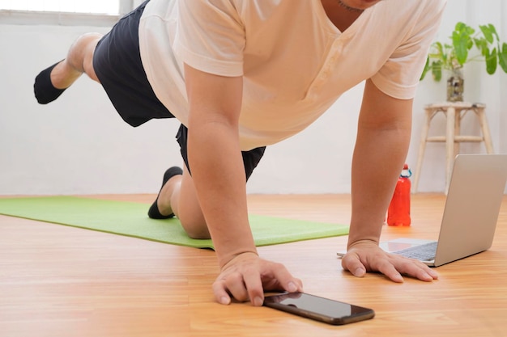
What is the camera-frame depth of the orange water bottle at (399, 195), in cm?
199.2
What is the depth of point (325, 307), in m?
0.79
